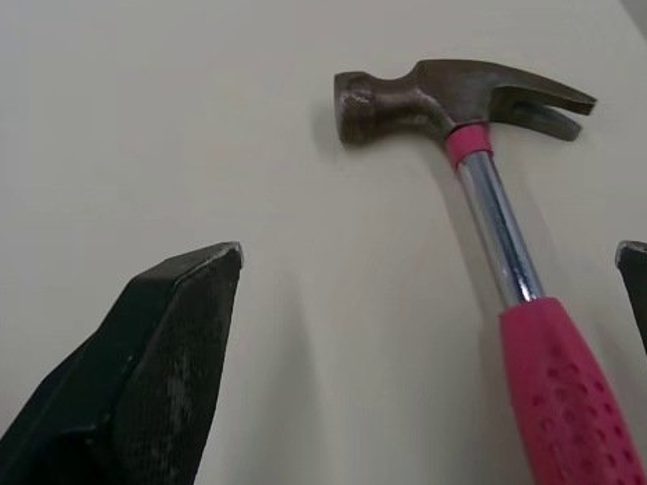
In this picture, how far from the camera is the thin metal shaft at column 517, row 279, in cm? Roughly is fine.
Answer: ~13 cm.
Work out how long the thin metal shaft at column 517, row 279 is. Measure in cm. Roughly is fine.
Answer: ~4 cm.
